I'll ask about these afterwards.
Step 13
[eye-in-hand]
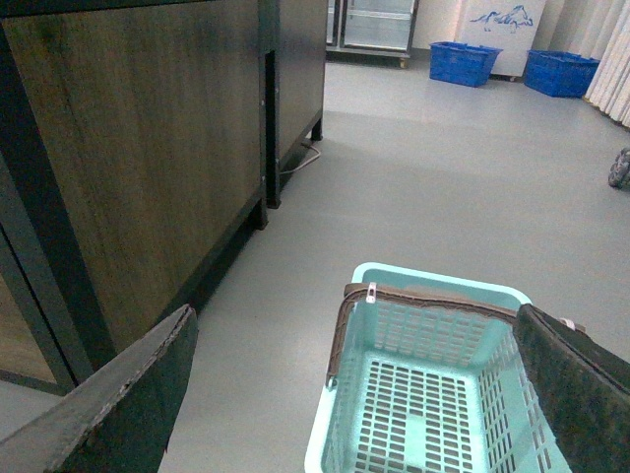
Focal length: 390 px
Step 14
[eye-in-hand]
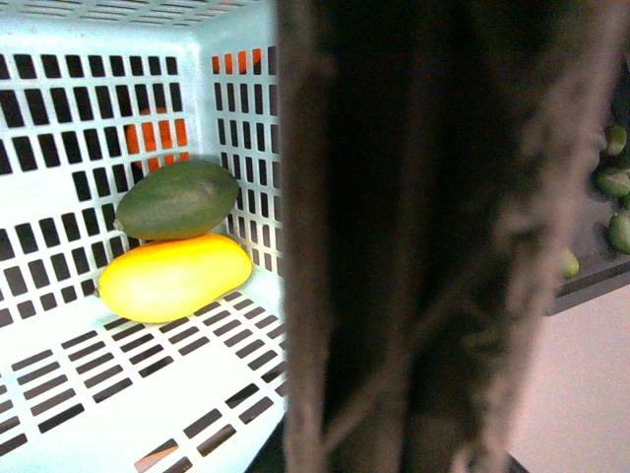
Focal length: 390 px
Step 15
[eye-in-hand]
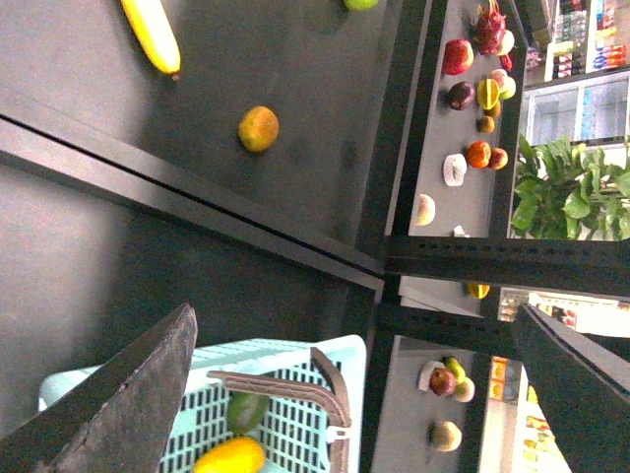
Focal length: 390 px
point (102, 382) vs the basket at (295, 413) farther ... the basket at (295, 413)
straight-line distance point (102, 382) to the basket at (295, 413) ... 22.9 inches
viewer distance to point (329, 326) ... 31.8 inches
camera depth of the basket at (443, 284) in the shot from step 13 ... 25.7 inches
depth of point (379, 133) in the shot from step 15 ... 36.1 inches
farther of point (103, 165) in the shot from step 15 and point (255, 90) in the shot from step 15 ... point (255, 90) in the shot from step 15
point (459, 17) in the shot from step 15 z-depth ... 50.5 inches
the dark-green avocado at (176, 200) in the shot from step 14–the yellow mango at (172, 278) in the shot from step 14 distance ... 2.2 inches
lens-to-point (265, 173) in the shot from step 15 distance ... 26.1 inches
